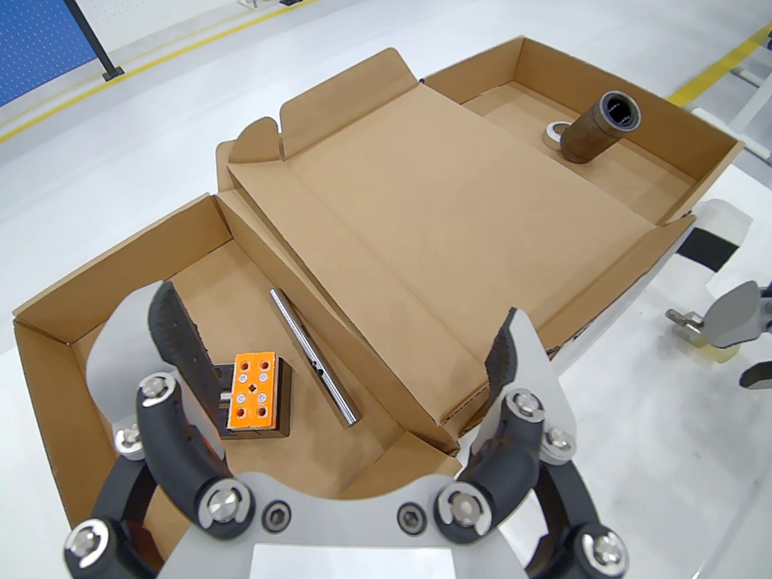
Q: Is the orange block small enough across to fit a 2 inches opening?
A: yes
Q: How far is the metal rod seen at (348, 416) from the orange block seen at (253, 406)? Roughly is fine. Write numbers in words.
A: three inches
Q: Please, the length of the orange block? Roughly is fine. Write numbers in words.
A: two inches
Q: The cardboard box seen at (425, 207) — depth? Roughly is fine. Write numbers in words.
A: twelve inches
